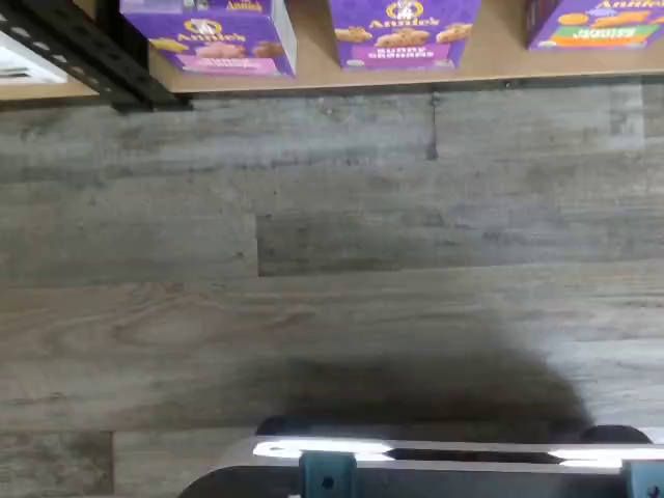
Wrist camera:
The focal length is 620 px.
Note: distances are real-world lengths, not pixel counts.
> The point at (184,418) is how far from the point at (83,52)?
46.3 centimetres
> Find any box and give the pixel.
(213,35)
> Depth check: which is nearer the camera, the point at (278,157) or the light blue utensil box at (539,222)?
This image doesn't seem to have a light blue utensil box in it.
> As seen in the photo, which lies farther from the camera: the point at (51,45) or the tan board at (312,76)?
the tan board at (312,76)
